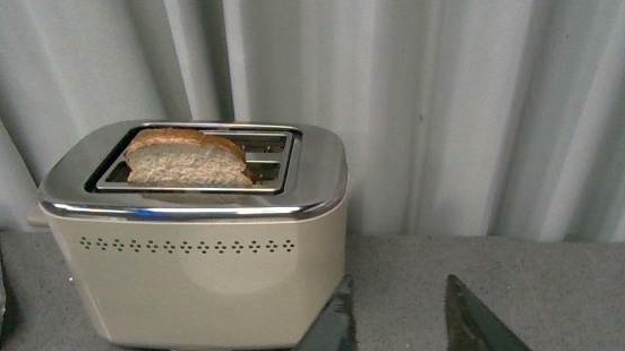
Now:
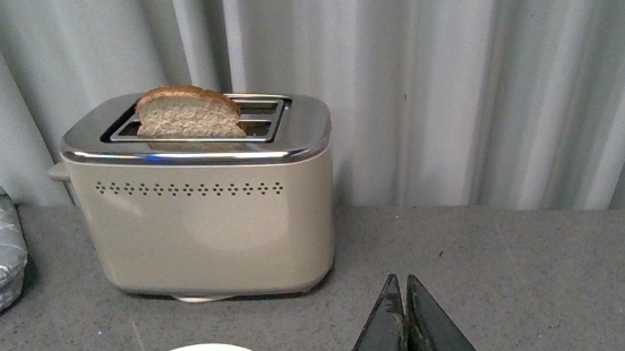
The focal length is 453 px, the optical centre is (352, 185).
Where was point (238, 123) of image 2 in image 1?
[243, 171]
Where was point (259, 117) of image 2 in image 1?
[266, 156]
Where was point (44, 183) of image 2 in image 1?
[27, 209]
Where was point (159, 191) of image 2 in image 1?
[152, 248]
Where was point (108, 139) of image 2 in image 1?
[94, 187]
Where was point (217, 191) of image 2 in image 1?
[220, 249]
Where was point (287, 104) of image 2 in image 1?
[296, 138]
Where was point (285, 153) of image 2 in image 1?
[298, 208]
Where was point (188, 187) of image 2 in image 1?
[186, 244]
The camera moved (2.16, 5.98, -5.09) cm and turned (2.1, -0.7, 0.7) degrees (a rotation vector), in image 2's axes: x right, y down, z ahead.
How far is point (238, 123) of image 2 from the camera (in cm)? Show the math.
Match in image 1: (243, 171)
Lens distortion: small
Corrected for the turn = (243, 171) rotated by (-2.1, 0.7, -0.7) degrees = (249, 189)
Parallax in y = 189 - 123 = 66 px
Pixels from centre = 189 - 185 = 4 px
Depth = (focal length × move down - pixels from centre × move ahead) / parallax = (453 × 5.98 - 4 × (-5.09)) / 66 = (2708.94 - (-20.36)) / 66 = 2729.3 / 66 = 41.4 cm
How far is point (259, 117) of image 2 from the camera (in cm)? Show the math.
Match in image 1: (266, 156)
Lens distortion: small
Corrected for the turn = (266, 156) rotated by (-2.1, 0.7, -0.7) degrees = (272, 174)
Parallax in y = 174 - 117 = 57 px
Pixels from centre = 174 - 185 = -11 px
Depth = (focal length × move down - pixels from centre × move ahead) / parallax = (453 × 5.98 - (-11) × (-5.09)) / 57 = (2708.94 - 55.99) / 57 = 2652.95 / 57 = 46.5 cm
